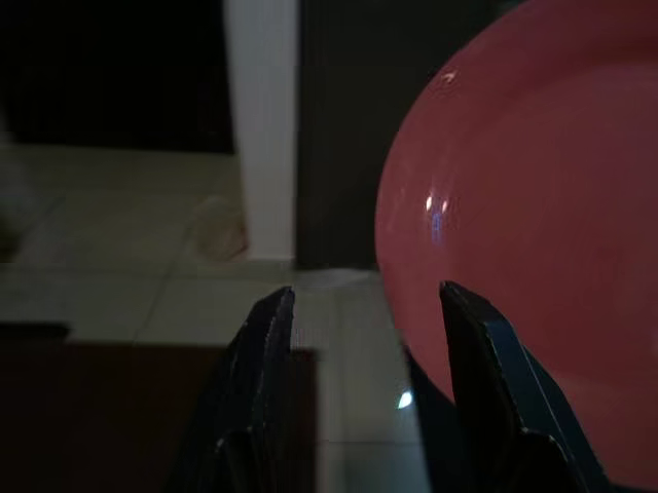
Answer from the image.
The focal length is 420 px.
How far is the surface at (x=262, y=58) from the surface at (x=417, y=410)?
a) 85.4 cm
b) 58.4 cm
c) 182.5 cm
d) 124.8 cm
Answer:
a) 85.4 cm
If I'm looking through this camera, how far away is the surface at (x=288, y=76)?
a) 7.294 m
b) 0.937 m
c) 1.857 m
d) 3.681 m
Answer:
b) 0.937 m
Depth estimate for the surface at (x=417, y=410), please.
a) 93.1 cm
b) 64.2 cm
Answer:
a) 93.1 cm
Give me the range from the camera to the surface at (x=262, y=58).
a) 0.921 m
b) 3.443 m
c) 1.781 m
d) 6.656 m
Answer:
a) 0.921 m
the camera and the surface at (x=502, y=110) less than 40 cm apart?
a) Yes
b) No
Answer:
a) Yes
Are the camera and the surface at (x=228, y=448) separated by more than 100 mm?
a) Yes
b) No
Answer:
b) No
